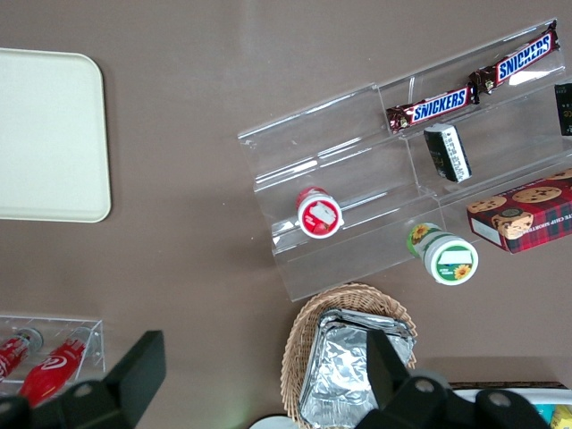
camera-to-pixel (260, 62) distance (meters) = 0.54
depth to pixel (303, 220) (meters) = 0.42
distance pixel (145, 315) to pixel (342, 374) (meters) = 0.36
Distance (pixel (303, 220), pixel (260, 62)) (meters) = 0.27
